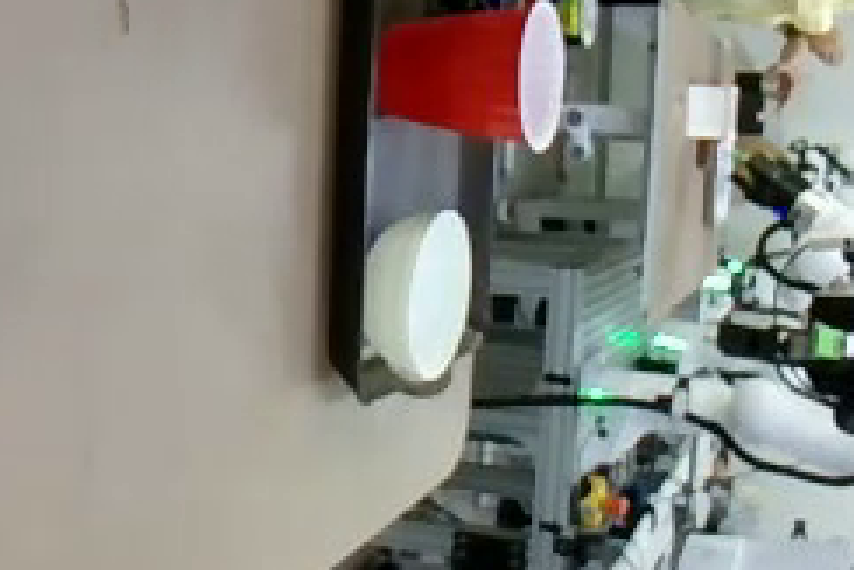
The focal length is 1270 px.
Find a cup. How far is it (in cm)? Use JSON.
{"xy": [481, 71], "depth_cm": 79.5}
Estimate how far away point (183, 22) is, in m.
0.618
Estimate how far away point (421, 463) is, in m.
1.020
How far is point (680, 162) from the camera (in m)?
2.504
